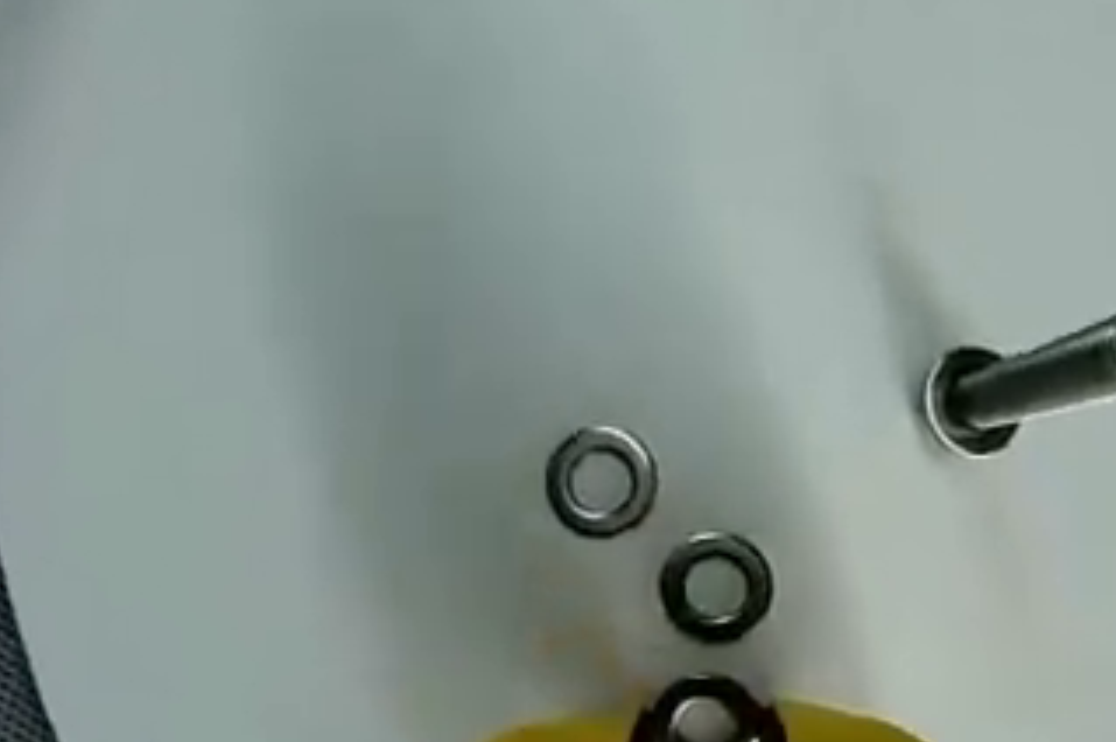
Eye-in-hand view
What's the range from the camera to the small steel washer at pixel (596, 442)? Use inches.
around 5.1 in
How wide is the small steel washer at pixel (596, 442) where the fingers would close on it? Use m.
around 0.019 m
